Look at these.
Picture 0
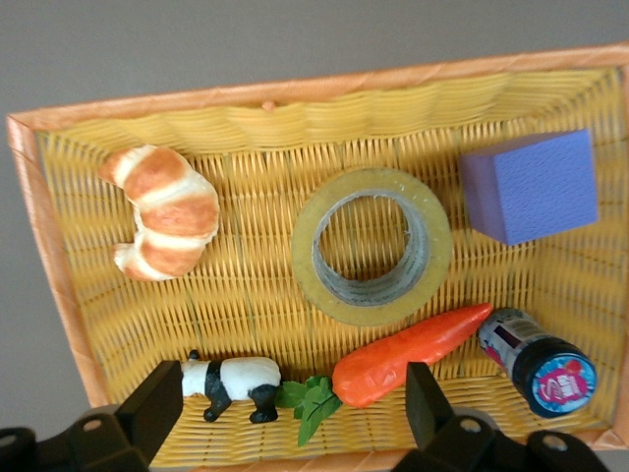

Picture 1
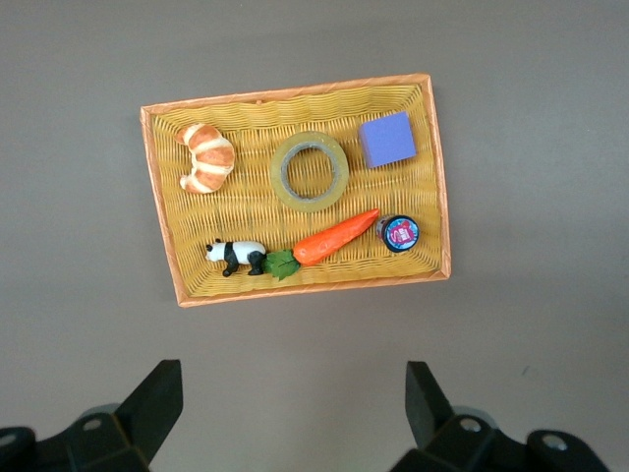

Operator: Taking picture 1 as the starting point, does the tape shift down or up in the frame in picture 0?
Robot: down
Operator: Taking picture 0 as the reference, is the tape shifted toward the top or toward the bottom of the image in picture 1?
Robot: toward the top
